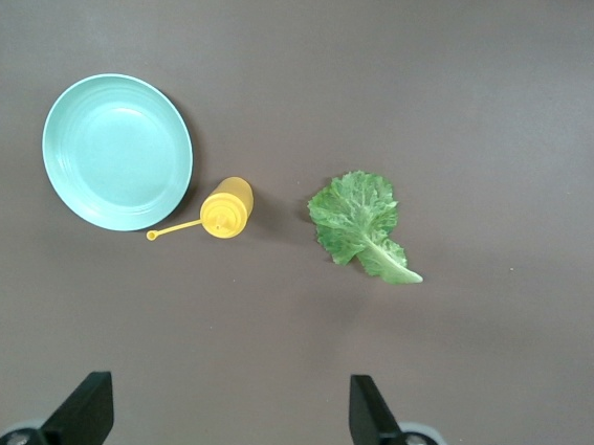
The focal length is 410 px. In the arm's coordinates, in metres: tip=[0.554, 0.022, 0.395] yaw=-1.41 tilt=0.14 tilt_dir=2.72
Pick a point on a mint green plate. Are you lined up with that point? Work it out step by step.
Mint green plate: at (117, 156)
Where the gripper would land: (272, 213)
Offset right in the picture ≈ -0.205 m
Offset up in the picture ≈ 0.078 m
Picture right, in the arm's axes = (cos(yaw), sin(yaw)) = (cos(-1.41), sin(-1.41)) = (0.160, -0.987)
Picture up, in the arm's axes = (-sin(yaw), cos(yaw)) = (0.987, 0.160)
Move = offset right × picture right + offset up × picture up = -0.205 × (0.160, -0.987) + 0.078 × (0.987, 0.160) = (0.044, 0.215) m
New position = tip + move = (0.554, 0.022) + (0.044, 0.215) = (0.598, 0.237) m
Length of the move = √(0.044² + 0.215²) = 0.219 m
Lined up (within 0.02 m)? 0.219 ≥ 0.02, so no
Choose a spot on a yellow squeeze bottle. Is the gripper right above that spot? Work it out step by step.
Yellow squeeze bottle: at (227, 207)
Where the gripper would land: (272, 213)
Offset right in the picture ≈ -0.038 m
Offset up in the picture ≈ 0.032 m
Picture right, in the arm's axes = (cos(yaw), sin(yaw)) = (cos(-1.41), sin(-1.41)) = (0.160, -0.987)
Picture up, in the arm's axes = (-sin(yaw), cos(yaw)) = (0.987, 0.160)
Move = offset right × picture right + offset up × picture up = -0.038 × (0.160, -0.987) + 0.032 × (0.987, 0.160) = (0.026, 0.043) m
New position = tip + move = (0.554, 0.022) + (0.026, 0.043) = (0.580, 0.065) m
Length of the move = √(0.026² + 0.043²) = 0.050 m
Lined up (within 0.02 m)? 0.050 ≥ 0.02, so no
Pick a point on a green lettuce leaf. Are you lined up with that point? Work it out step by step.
Green lettuce leaf: at (353, 213)
Where the gripper would land: (272, 213)
Offset right in the picture ≈ 0.106 m
Offset up in the picture ≈ 0.004 m
Picture right, in the arm's axes = (cos(yaw), sin(yaw)) = (cos(-1.41), sin(-1.41)) = (0.160, -0.987)
Picture up, in the arm's axes = (-sin(yaw), cos(yaw)) = (0.987, 0.160)
Move = offset right × picture right + offset up × picture up = 0.106 × (0.160, -0.987) + 0.004 × (0.987, 0.160) = (0.021, -0.104) m
New position = tip + move = (0.554, 0.022) + (0.021, -0.104) = (0.575, -0.082) m
Length of the move = √(0.021² + (-0.104)²) = 0.106 m
Lined up (within 0.02 m)? 0.106 ≥ 0.02, so no
